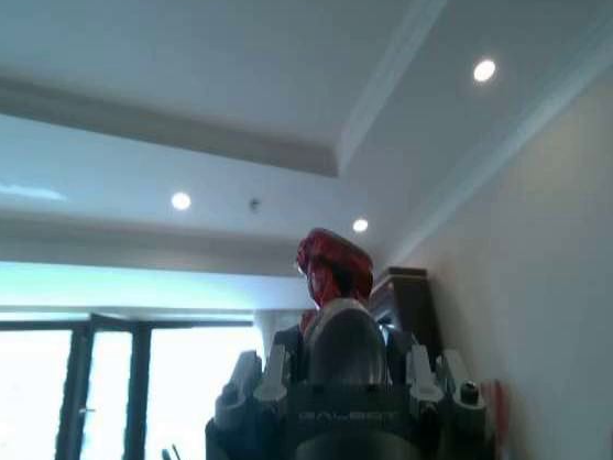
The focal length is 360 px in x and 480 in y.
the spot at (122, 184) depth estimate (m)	2.436
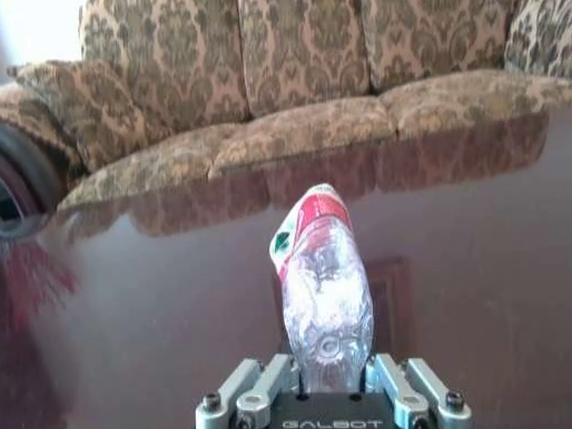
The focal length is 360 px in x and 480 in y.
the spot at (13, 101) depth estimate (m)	1.266
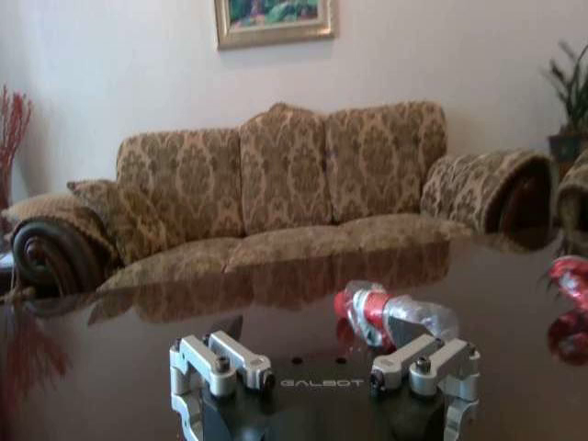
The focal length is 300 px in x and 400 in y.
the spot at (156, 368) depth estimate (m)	0.409
